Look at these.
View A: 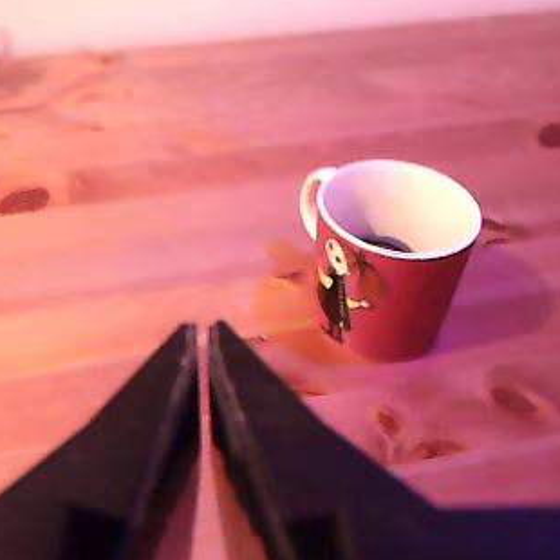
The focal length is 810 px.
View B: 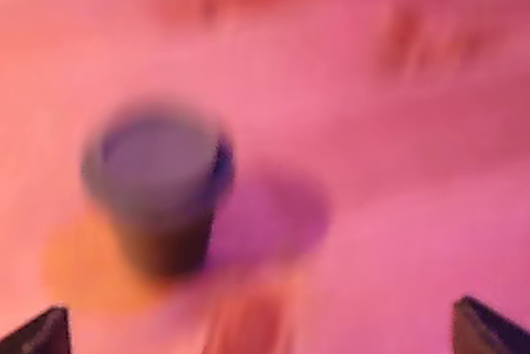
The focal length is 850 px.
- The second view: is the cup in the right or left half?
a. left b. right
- a.
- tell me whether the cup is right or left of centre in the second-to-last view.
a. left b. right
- b.
